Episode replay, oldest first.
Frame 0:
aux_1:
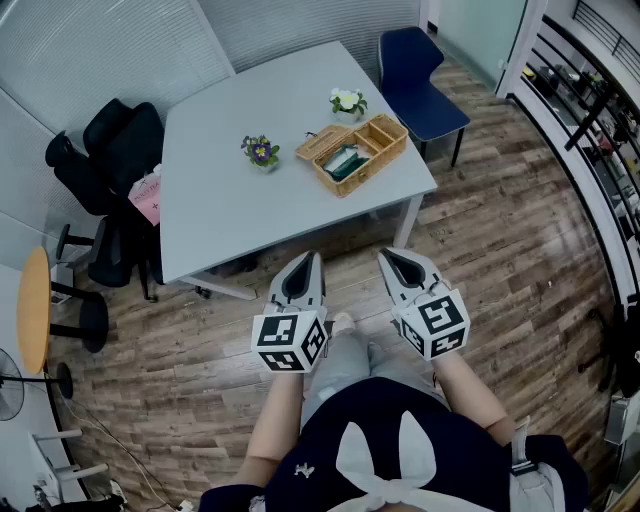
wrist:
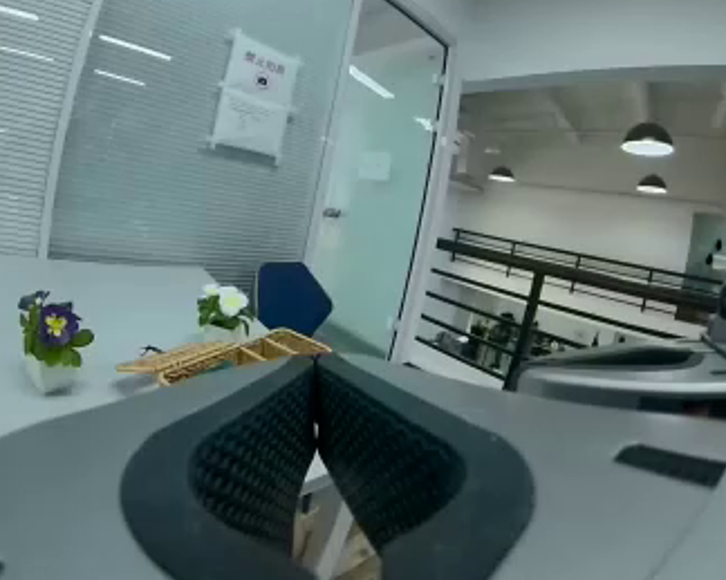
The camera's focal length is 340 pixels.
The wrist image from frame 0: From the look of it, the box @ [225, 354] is 552mm from the camera.
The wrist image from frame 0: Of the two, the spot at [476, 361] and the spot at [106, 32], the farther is the spot at [476, 361].
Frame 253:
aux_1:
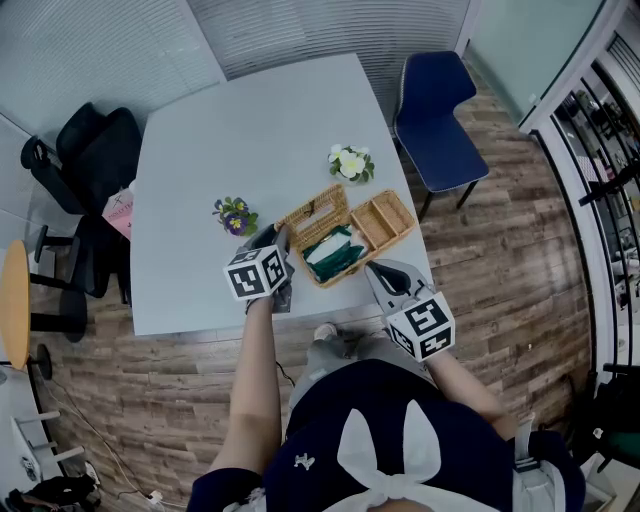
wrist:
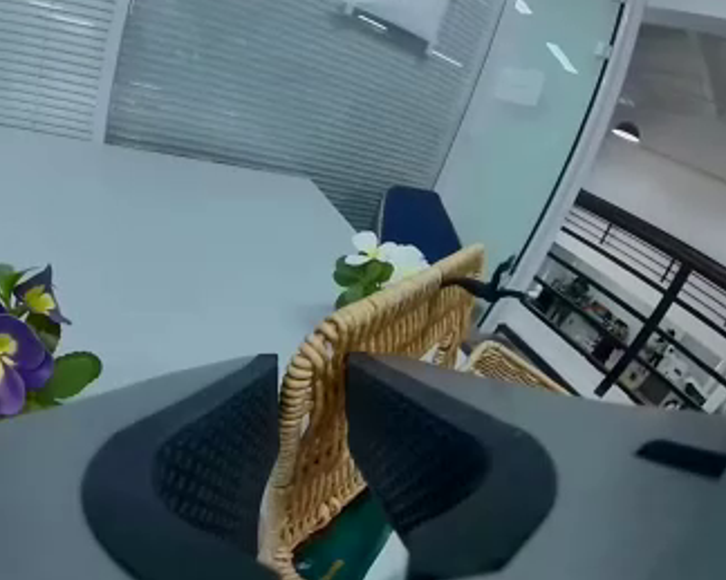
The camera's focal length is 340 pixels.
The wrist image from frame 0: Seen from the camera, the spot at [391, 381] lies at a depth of 110mm.
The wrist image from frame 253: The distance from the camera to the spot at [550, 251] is 2085mm.
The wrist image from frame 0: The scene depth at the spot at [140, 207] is 1009mm.
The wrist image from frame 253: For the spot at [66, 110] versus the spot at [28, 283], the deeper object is the spot at [66, 110].
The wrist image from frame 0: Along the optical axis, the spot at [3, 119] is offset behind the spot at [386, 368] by 465mm.
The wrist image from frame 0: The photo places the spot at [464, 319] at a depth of 2621mm.
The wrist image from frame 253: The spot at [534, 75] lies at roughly 1484mm from the camera.
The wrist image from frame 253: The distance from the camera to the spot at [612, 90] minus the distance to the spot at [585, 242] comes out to -570mm.
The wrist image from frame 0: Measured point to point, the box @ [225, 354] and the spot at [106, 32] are 1112mm apart.
